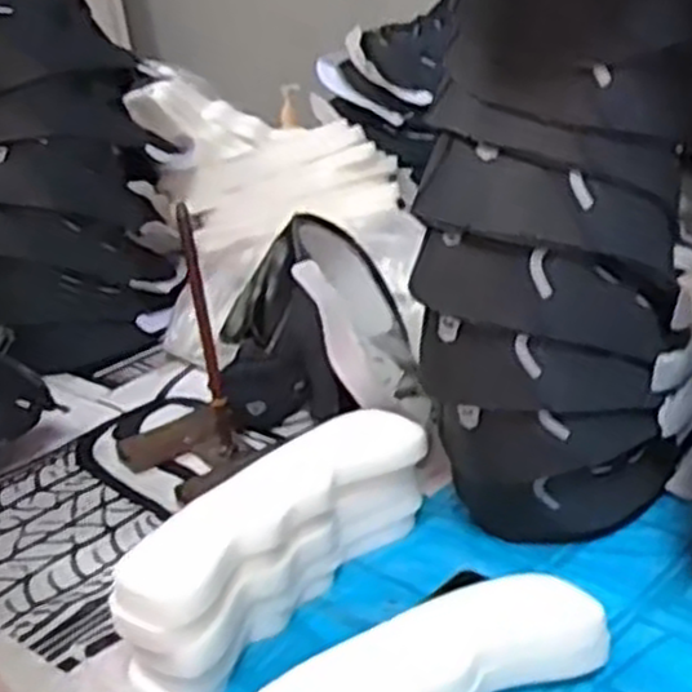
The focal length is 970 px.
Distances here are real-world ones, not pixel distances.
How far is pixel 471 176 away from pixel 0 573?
50.9 centimetres

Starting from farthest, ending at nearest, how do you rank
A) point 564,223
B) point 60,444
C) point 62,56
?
point 62,56 > point 60,444 > point 564,223

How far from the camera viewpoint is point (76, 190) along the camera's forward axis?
3.854 feet

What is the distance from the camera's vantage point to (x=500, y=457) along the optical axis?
0.683 m

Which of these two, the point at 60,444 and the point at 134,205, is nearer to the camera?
the point at 60,444

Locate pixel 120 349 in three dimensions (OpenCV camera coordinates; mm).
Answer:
(-283, 5, 1227)

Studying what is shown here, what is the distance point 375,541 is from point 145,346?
22.91 inches

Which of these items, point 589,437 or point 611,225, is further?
point 589,437

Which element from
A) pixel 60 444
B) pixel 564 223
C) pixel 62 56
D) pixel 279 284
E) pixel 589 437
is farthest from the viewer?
pixel 62 56

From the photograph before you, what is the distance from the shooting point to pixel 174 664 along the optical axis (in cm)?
57.1

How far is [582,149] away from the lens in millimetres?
593

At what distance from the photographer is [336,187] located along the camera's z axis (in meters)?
1.262

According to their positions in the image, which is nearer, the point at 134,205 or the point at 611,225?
the point at 611,225

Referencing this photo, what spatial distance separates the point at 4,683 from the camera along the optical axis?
0.668 metres

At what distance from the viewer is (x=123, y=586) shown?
23.92 inches

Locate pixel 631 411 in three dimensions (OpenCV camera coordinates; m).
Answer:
(0.203, 0.047, 0.690)

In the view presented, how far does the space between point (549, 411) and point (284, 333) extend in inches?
12.80

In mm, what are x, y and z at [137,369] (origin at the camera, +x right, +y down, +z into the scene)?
(-253, 30, 1181)

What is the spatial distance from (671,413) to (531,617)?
221mm

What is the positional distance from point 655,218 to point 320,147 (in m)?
0.700

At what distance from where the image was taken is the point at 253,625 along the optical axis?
0.648m

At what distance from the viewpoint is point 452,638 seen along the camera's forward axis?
1.873 feet

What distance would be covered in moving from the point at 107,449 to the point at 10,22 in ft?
1.694
